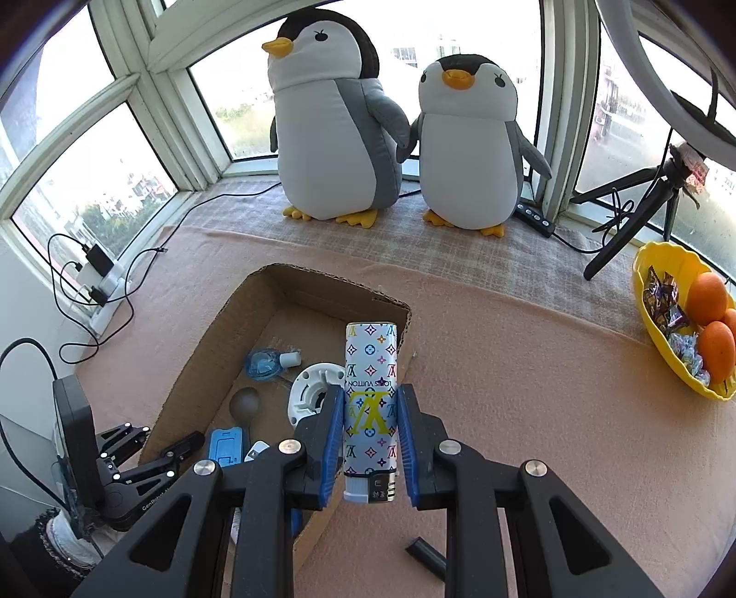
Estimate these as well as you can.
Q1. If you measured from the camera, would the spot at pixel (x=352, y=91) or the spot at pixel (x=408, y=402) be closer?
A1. The spot at pixel (x=408, y=402).

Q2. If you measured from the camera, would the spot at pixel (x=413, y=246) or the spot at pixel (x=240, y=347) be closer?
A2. The spot at pixel (x=240, y=347).

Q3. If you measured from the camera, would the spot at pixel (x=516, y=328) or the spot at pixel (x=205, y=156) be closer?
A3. The spot at pixel (x=516, y=328).

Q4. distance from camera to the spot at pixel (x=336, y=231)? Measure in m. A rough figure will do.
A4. 0.37 metres.

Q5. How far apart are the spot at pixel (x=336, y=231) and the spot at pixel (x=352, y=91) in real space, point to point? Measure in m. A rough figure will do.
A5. 0.19 metres.

